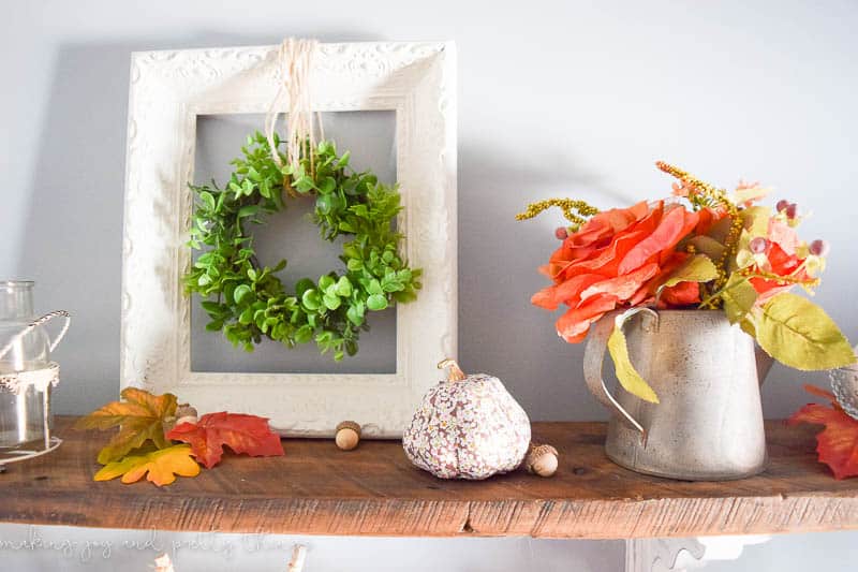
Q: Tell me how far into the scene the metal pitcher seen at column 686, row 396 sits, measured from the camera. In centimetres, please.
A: 61.9 cm
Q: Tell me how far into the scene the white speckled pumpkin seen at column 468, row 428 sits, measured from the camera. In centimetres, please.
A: 60.7 cm
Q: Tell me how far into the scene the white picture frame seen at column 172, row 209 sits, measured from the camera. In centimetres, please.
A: 79.7 cm
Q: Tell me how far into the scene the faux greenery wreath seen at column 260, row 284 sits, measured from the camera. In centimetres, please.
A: 77.2 cm
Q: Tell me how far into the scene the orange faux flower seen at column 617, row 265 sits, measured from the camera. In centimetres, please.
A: 60.6 cm
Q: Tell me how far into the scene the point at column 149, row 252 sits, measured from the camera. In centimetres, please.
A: 79.2 cm
